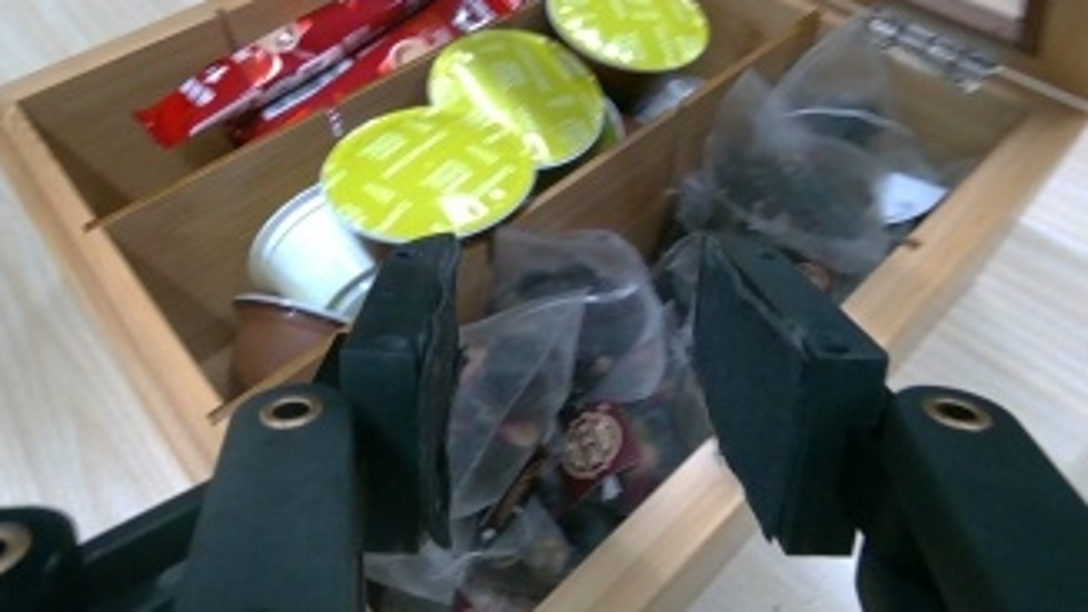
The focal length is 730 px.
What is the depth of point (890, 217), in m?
0.188
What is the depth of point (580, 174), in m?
0.184
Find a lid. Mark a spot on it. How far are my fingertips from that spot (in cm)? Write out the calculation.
Where the fingertips would meet: at (571, 284), depth: about 11.2 cm
Lid: at (430, 171), depth: about 17.7 cm
Forward = object depth - fingertip depth = 17.7 - 11.2 = 6.5 cm
Right of the fingertips: about -2.9 cm
Down from the fingertips: about -2.4 cm
Straight-line distance = sqrt(forward^2 + right^2 + down^2) = sqrt(6.5^2 + (-2.9)^2 + (-2.4)^2) = 7.5 cm
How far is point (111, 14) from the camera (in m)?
0.384
